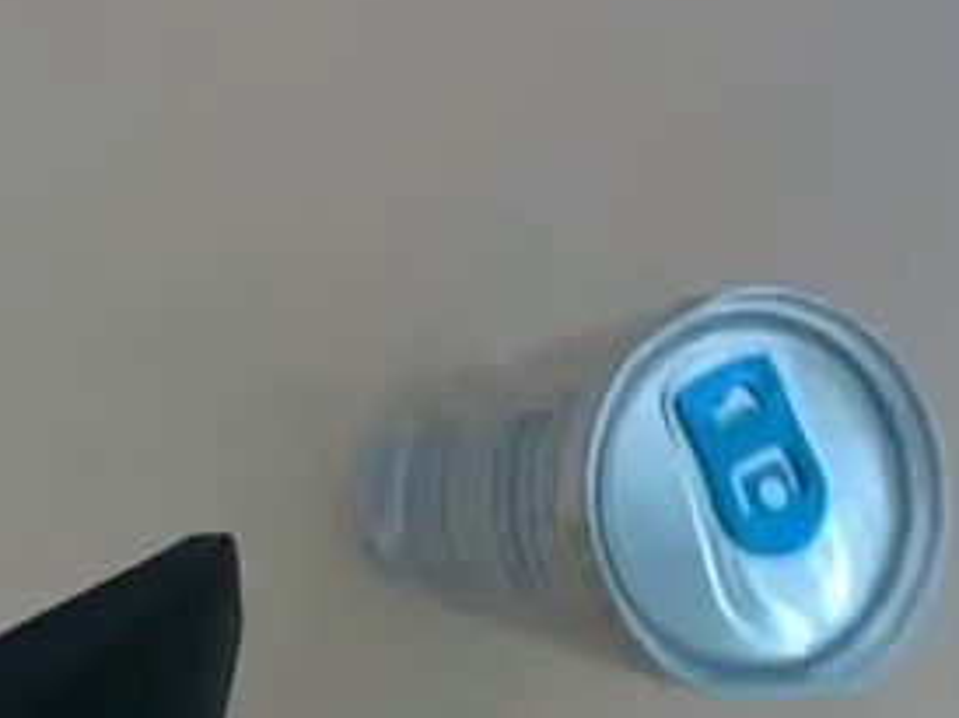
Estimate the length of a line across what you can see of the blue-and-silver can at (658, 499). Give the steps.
True span ~ 4.8 cm
Edges: (604, 651), (733, 292)
Span in the image = sqrt((733 - 604)**2 + (651 - 292)**2) = 381 px
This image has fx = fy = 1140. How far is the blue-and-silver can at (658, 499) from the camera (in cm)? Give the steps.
Distance = focal length * true span / span in the image = 1140 * 4.8 / 381 = 14.4 cm
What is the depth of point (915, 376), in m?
0.323
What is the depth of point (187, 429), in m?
0.258
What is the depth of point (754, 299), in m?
0.142
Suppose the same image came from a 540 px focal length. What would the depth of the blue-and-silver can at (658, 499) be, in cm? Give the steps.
Distance = focal length * true span / span in the image = 540 * 4.8 / 381 = 6.8 cm
